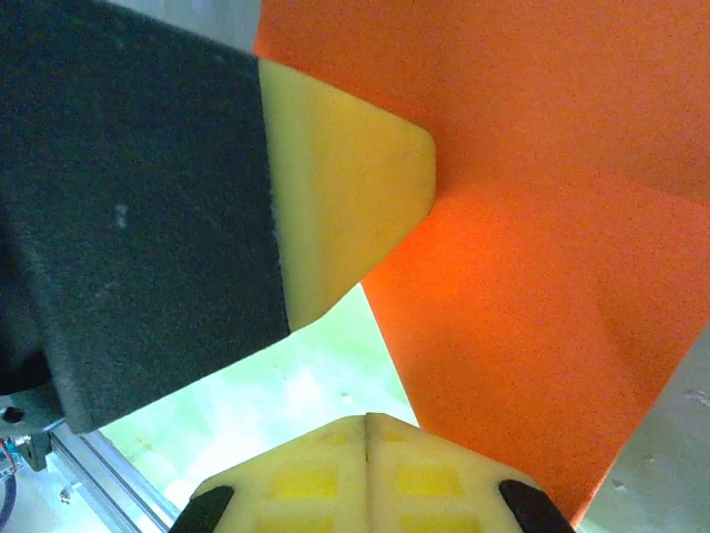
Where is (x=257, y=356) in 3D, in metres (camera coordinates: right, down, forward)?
(-0.031, 0.028, 0.133)

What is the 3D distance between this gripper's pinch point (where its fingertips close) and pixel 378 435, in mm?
14

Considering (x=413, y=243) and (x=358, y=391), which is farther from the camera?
(x=358, y=391)

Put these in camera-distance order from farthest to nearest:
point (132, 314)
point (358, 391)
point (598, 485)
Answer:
1. point (358, 391)
2. point (598, 485)
3. point (132, 314)

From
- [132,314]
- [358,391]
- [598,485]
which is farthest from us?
[358,391]

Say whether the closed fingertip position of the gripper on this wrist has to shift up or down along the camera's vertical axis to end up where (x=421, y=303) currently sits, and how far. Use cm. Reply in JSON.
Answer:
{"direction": "up", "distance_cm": 2.9}

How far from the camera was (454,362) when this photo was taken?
3.68 inches

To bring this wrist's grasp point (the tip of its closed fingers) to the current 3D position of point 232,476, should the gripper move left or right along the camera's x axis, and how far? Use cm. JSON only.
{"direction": "left", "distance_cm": 2.1}

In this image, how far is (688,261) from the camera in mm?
65

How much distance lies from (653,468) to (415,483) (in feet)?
0.147

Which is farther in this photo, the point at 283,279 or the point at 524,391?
the point at 524,391

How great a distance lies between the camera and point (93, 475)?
0.263 meters

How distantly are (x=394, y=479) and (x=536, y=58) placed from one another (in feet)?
0.231

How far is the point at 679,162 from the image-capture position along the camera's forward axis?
0.063m

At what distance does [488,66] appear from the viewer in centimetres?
7.4

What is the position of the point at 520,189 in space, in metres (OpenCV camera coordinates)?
(0.029, -0.014, 0.076)

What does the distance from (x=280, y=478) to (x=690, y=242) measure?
73 mm

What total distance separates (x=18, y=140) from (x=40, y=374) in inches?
1.51

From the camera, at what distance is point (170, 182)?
51 millimetres

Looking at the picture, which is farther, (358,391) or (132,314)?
(358,391)

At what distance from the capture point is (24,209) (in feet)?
0.161

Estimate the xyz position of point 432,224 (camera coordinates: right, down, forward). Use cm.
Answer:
(1.5, -0.9, 8.8)

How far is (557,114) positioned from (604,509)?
0.075 metres

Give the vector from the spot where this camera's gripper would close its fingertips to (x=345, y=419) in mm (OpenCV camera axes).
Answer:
(-4, -6, -5)

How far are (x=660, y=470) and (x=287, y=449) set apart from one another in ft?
0.217

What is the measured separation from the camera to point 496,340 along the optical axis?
0.086 m

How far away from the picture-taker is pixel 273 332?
60mm
